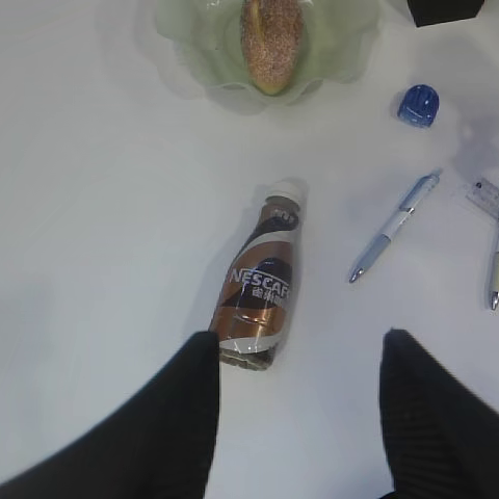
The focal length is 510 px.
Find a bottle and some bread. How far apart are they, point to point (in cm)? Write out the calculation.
Bottle: at (254, 307), depth ≈ 40.0 cm
Bread: at (272, 23), depth ≈ 48.1 cm
Difference in the image plane ≈ 25.5 cm
Depth difference = 48.1 − 40.0 = 8.1 cm
Total distance = √(difference in the image plane² + depth difference²) = √(25.5² + 8.1²) = 26.8 cm
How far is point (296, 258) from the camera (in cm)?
47.4
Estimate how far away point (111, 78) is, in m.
0.525
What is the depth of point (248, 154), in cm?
50.6
